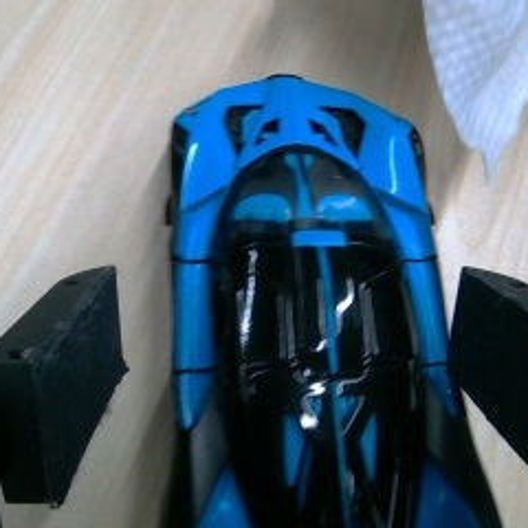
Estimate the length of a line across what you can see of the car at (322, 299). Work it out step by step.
True size ≈ 5.4 cm
Edge pixels: (175, 301), (441, 299)
Size in the image = √((441 - 175)² + (301 - 299)²) = 266 px
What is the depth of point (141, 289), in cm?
13.2
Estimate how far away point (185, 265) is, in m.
0.096
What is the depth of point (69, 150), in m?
0.146
